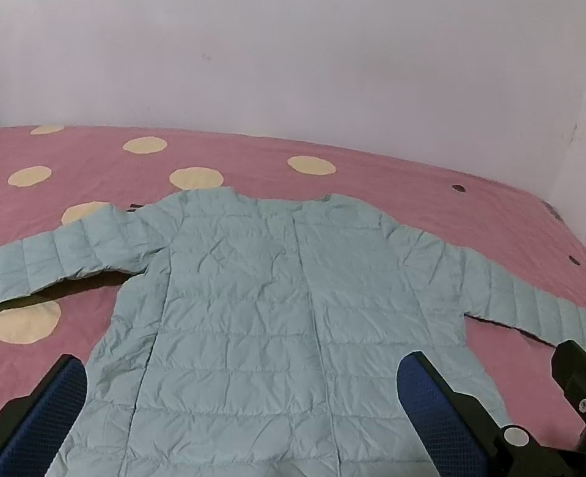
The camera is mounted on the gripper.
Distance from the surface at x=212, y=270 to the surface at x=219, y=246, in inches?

2.4

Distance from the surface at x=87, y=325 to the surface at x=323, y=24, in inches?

32.5

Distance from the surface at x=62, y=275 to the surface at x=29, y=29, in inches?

35.8

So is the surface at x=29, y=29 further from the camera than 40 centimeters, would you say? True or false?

true

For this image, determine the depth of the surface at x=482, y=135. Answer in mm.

936

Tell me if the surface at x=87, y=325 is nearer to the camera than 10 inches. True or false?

false

